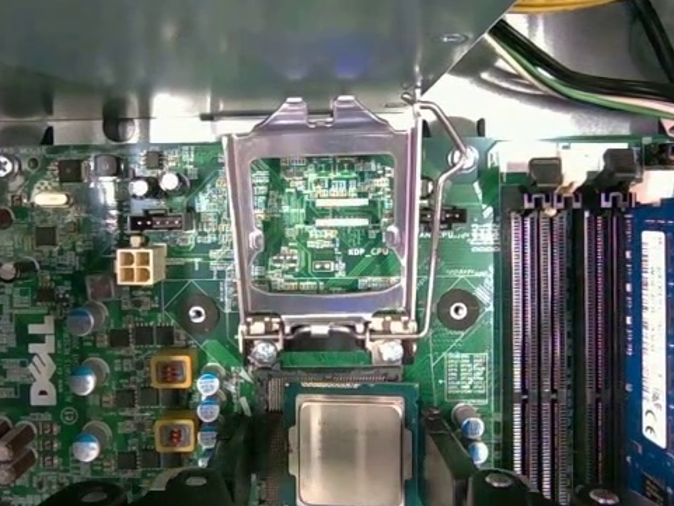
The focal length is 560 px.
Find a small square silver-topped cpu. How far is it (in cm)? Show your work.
Position in the image: (349, 440)
Edges: (290, 451), (409, 454)
Size in pixels = sqrt((409 - 290)**2 + (454 - 451)**2) = 119 px
Real size ~ 3.3 cm
Distance from the camera = focal length * real size / size in pixels = 560 * 3.3 / 119 = 15.5 cm
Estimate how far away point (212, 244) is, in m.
0.161
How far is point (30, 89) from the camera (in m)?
0.125
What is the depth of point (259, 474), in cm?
15.7
